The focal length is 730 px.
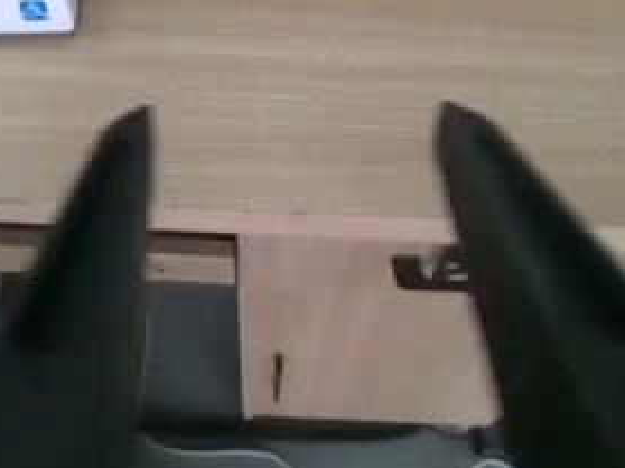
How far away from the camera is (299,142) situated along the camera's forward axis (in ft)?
1.524

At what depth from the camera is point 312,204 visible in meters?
0.445

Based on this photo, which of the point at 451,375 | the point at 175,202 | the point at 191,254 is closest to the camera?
the point at 175,202

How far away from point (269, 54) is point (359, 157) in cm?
9.9

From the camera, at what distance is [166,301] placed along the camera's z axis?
1.171 metres

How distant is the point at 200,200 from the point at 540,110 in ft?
0.755

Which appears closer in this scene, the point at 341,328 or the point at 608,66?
the point at 608,66

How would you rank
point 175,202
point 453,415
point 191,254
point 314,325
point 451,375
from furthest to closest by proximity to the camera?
point 453,415 > point 451,375 > point 314,325 > point 191,254 > point 175,202

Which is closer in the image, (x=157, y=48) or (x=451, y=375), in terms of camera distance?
(x=157, y=48)

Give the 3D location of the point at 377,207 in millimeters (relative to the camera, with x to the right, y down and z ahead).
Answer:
(39, -17, 448)

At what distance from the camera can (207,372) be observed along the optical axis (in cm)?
110.8

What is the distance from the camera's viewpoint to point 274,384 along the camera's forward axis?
2.798ft

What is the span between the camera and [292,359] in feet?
2.526

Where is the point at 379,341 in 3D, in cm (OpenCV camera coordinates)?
(6.3, 10.0, 71.7)

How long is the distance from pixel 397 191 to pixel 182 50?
6.89 inches

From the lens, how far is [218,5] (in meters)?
0.510

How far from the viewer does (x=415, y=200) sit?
0.452 m

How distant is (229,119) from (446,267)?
181 millimetres

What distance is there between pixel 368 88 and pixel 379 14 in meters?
0.068

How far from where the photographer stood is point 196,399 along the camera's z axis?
1088 mm

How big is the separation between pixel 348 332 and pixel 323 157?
0.276 metres

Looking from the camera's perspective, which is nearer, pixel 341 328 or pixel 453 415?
pixel 341 328

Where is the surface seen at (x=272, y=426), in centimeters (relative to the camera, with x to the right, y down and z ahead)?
(-6.0, 28.0, 110.5)
